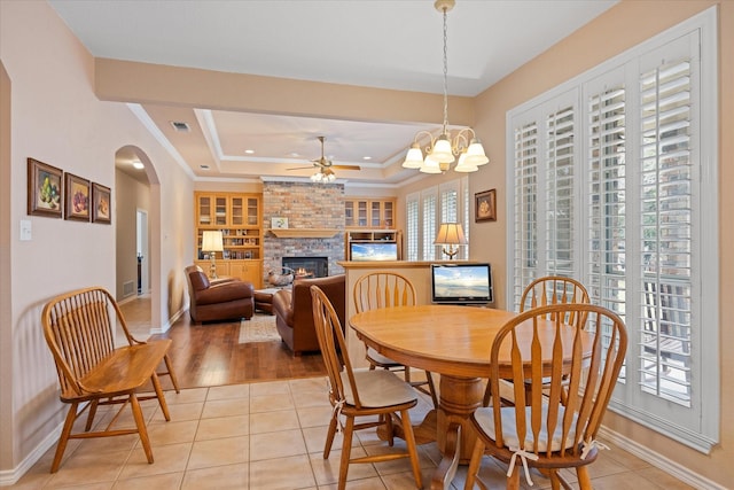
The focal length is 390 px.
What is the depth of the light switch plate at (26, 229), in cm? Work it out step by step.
Endpoints: (25, 218), (25, 240)
Real size ≈ 11.9 cm
Size in the image = 240 - 218 = 22 px
Depth = focal length * real size / size in the image = 390 * 11.9 / 22 = 211.0 cm
